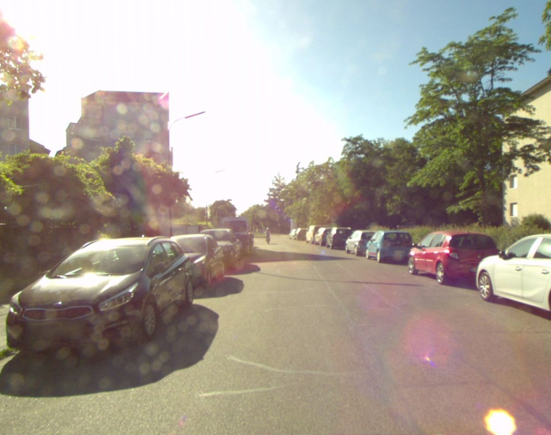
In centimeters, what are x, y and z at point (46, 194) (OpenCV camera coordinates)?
(-840, -85, 1589)

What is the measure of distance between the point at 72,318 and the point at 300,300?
17.0ft

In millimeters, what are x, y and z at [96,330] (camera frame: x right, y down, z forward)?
(-2157, 1387, 5126)

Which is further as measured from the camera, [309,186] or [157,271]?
[309,186]

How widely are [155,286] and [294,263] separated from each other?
12.6 metres

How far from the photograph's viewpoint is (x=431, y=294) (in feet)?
32.6

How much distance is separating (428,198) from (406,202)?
2.70 metres

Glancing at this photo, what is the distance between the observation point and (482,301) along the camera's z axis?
27.8 feet

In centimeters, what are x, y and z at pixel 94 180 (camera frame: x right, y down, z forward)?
(-876, -174, 2085)

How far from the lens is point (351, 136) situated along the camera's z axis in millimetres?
51648

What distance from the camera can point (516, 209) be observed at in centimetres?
3866

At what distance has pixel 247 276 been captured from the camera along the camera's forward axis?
1459 cm

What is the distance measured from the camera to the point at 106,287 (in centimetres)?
592

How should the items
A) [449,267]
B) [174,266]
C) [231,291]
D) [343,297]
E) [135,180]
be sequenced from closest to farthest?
1. [174,266]
2. [343,297]
3. [449,267]
4. [231,291]
5. [135,180]

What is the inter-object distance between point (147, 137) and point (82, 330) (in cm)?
4744

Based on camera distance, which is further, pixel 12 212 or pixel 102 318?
pixel 12 212

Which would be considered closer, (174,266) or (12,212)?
(174,266)

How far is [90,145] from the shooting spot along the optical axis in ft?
158

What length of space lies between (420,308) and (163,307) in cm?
508

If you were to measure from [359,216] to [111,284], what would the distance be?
43.6 m

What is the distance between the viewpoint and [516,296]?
6865mm

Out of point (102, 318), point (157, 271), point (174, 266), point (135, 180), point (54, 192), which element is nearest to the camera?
point (102, 318)

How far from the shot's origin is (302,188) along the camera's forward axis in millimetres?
76443
